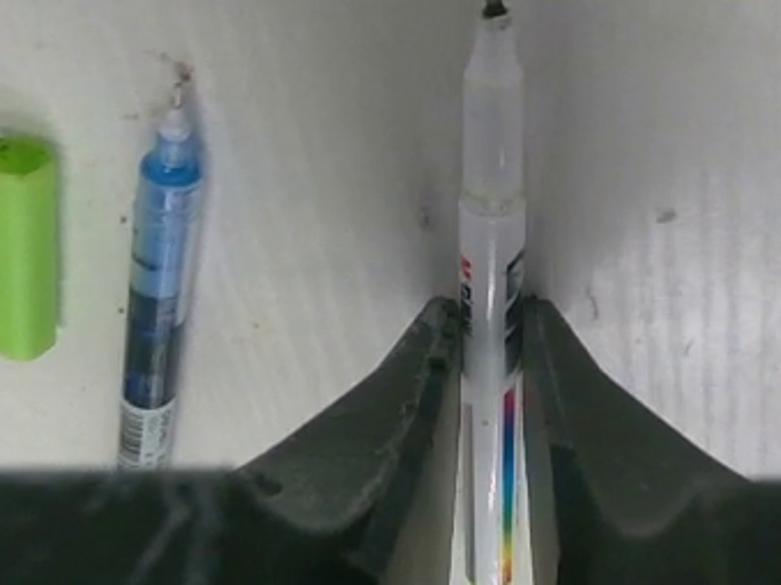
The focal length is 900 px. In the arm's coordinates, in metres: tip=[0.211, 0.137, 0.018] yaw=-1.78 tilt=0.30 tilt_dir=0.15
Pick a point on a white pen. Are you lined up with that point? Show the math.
White pen: pixel (489, 213)
Going straight down, the gripper lands at: (492, 319)
Gap right in the image ≈ -0.001 m
Gap up in the image ≈ 0.022 m
Image right, in the arm's axes = (cos(yaw), sin(yaw)) = (cos(-1.78), sin(-1.78)) = (-0.208, -0.978)
Image up, in the arm's axes = (-sin(yaw), cos(yaw)) = (0.978, -0.208)
Move = gap right × image right + gap up × image up = -0.001 × (-0.208, -0.978) + 0.022 × (0.978, -0.208) = (0.022, -0.004) m
New position = tip + move = (0.211, 0.137) + (0.022, -0.004) = (0.233, 0.133) m
Length of the move = √(0.022² + (-0.004)²) = 0.022 m
Lined up (within 0.02 m)? 0.022 ≥ 0.02, so no
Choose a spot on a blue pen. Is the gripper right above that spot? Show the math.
Blue pen: pixel (167, 201)
Going straight down, the gripper lands at: (492, 319)
Gap right in the image ≈ -0.048 m
Gap up in the image ≈ 0.025 m
Image right, in the arm's axes = (cos(yaw), sin(yaw)) = (cos(-1.78), sin(-1.78)) = (-0.208, -0.978)
Image up, in the arm's axes = (-sin(yaw), cos(yaw)) = (0.978, -0.208)
Move = gap right × image right + gap up × image up = -0.048 × (-0.208, -0.978) + 0.025 × (0.978, -0.208) = (0.034, 0.042) m
New position = tip + move = (0.211, 0.137) + (0.034, 0.042) = (0.245, 0.179) m
Length of the move = √(0.034² + 0.042²) = 0.054 m
Lined up (within 0.02 m)? 0.054 ≥ 0.02, so no
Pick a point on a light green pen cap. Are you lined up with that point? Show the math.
Light green pen cap: pixel (8, 213)
Going straight down, the gripper lands at: (492, 319)
Gap right in the image ≈ -0.074 m
Gap up in the image ≈ 0.022 m
Image right, in the arm's axes = (cos(yaw), sin(yaw)) = (cos(-1.78), sin(-1.78)) = (-0.208, -0.978)
Image up, in the arm's axes = (-sin(yaw), cos(yaw)) = (0.978, -0.208)
Move = gap right × image right + gap up × image up = -0.074 × (-0.208, -0.978) + 0.022 × (0.978, -0.208) = (0.037, 0.068) m
New position = tip + move = (0.211, 0.137) + (0.037, 0.068) = (0.248, 0.205) m
Length of the move = √(0.037² + 0.068²) = 0.077 m
Lined up (within 0.02 m)? 0.077 ≥ 0.02, so no
